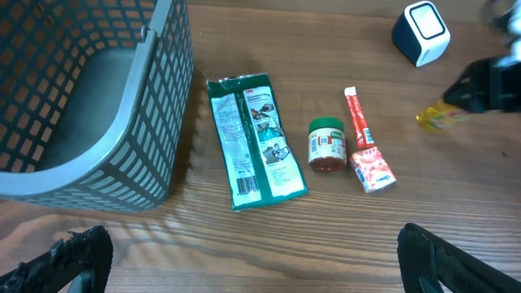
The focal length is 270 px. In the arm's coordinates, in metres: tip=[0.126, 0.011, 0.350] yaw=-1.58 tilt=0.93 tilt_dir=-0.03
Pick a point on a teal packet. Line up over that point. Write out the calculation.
Teal packet: pixel (263, 169)
Going straight down, the gripper lands at: (254, 272)
Offset right in the picture ≈ 0.013 m
Offset up in the picture ≈ 0.172 m
Picture right, in the arm's axes = (cos(yaw), sin(yaw)) = (cos(-1.58), sin(-1.58)) = (-0.009, -1.000)
Picture up, in the arm's axes = (-sin(yaw), cos(yaw)) = (1.000, -0.009)
Move = offset right × picture right + offset up × picture up = 0.013 × (-0.009, -1.000) + 0.172 × (1.000, -0.009) = (0.172, -0.015) m
Goal = tip + move = (0.126, 0.011) + (0.172, -0.015) = (0.298, -0.004) m
Length of the move = √(0.172² + (-0.015)²) = 0.173 m
Lined up before the move (within 0.02 m)? 0.173 ≥ 0.02, so no
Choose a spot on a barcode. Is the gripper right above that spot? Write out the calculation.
Barcode: pixel (247, 183)
Going straight down, the gripper lands at: (254, 272)
Offset right in the picture ≈ -0.015 m
Offset up in the picture ≈ 0.145 m
Picture right, in the arm's axes = (cos(yaw), sin(yaw)) = (cos(-1.58), sin(-1.58)) = (-0.009, -1.000)
Picture up, in the arm's axes = (-sin(yaw), cos(yaw)) = (1.000, -0.009)
Move = offset right × picture right + offset up × picture up = -0.015 × (-0.009, -1.000) + 0.145 × (1.000, -0.009) = (0.145, 0.014) m
Goal = tip + move = (0.126, 0.011) + (0.145, 0.014) = (0.271, 0.025) m
Length of the move = √(0.145² + 0.014²) = 0.146 m
Lined up (within 0.02 m)? 0.146 ≥ 0.02, so no
